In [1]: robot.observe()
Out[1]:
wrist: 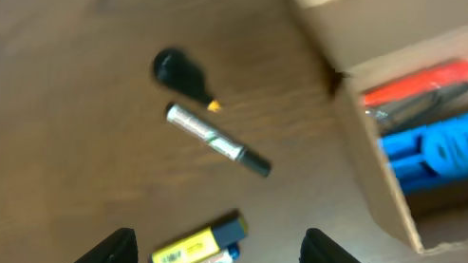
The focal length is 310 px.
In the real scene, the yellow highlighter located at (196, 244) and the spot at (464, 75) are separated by 309 mm, point to point.
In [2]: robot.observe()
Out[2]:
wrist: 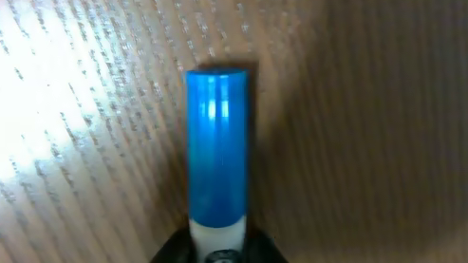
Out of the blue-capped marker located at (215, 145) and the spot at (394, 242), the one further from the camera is the spot at (394, 242).
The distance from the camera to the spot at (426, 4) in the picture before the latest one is 274 mm.
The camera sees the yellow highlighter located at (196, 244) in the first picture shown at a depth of 325 mm.
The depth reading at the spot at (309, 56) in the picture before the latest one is 347 mm.
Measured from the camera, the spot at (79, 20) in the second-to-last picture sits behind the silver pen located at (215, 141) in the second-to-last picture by 62 mm.
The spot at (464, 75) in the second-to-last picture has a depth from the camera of 299 mm.
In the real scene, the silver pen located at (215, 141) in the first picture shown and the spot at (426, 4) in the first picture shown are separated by 229 mm, point to point.
